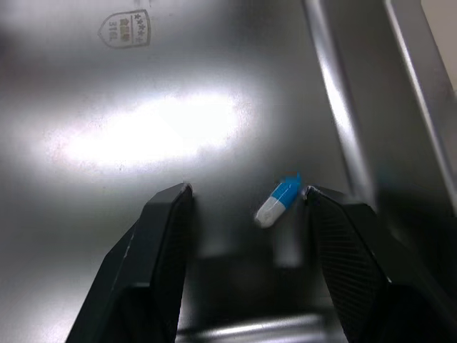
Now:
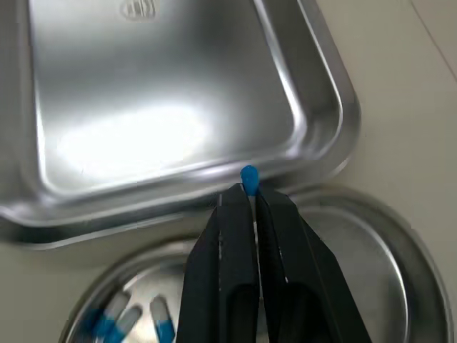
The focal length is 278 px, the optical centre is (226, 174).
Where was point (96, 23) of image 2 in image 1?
[59, 68]
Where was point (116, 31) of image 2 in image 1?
[87, 83]
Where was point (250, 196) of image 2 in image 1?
on the gripper
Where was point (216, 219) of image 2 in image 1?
on the gripper
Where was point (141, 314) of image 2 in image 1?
out of view
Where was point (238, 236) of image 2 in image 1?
on the gripper
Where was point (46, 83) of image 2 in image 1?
out of view
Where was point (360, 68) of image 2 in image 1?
out of view
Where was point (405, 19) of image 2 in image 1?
out of view
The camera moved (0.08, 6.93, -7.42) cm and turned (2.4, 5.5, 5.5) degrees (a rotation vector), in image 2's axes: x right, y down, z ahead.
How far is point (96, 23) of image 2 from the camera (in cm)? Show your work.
Same point in image 1: (59, 68)
Lens distortion: small
Corrected for the turn = (59, 68) rotated by (-2.4, -5.5, -5.5) degrees = (14, 93)
Shift in x = 14 - 96 = -82 px
Pixels from centre = 14 - 226 = -212 px
Depth = (focal length · move right - pixels from centre · move ahead) / shift = (278 · 0.08 - (-212) · (-7.42)) / (-82) = (22.24 - 1573.04) / (-82) = -1550.8 / (-82) = 18.9 cm
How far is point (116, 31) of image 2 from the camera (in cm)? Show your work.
Same point in image 1: (87, 83)
Lens distortion: small
Corrected for the turn = (87, 83) rotated by (-2.4, -5.5, -5.5) degrees = (46, 107)
Shift in y = 107 - 31 = 76 px
Pixels from centre = 107 - 174 = -67 px
Depth = (focal length · move down - pixels from centre · move ahead) / shift = (278 · 6.93 - (-67) · (-7.42)) / 76 = (1926.54 - 497.14) / 76 = 1429.4 / 76 = 18.8 cm
